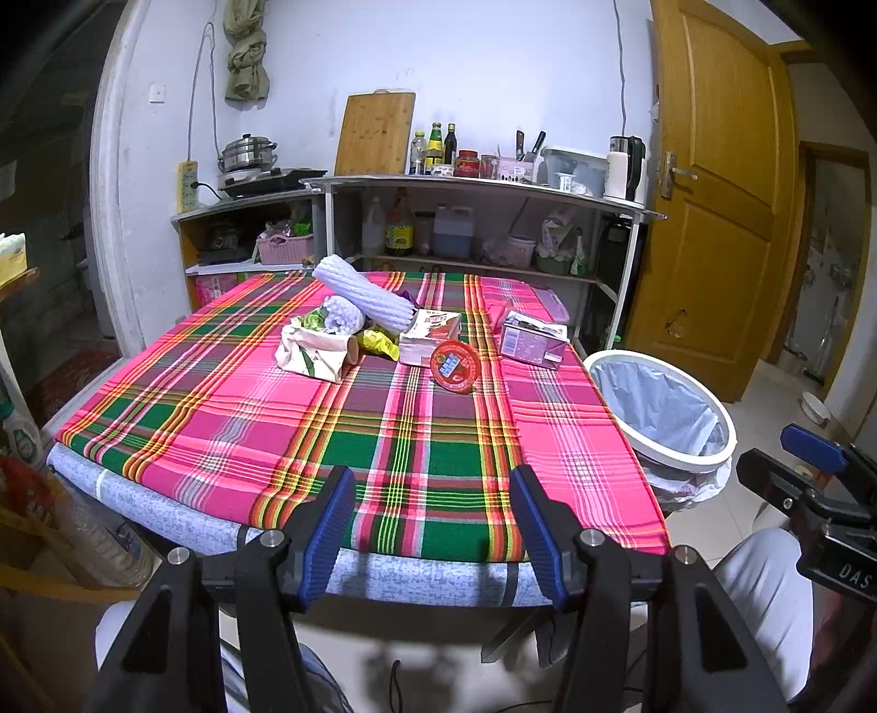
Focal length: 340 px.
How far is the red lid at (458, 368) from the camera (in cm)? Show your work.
True span ≈ 4.6 cm
Edge pixels: (433, 352), (476, 379)
Span in pixels = √((476 − 433)² + (379 − 352)²) = 51 px
Depth = focal length × true span ÷ span in pixels = 340 × 4.6 ÷ 51 = 30.7 cm
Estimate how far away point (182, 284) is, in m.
1.122
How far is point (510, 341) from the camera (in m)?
0.356
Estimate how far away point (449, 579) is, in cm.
16.5
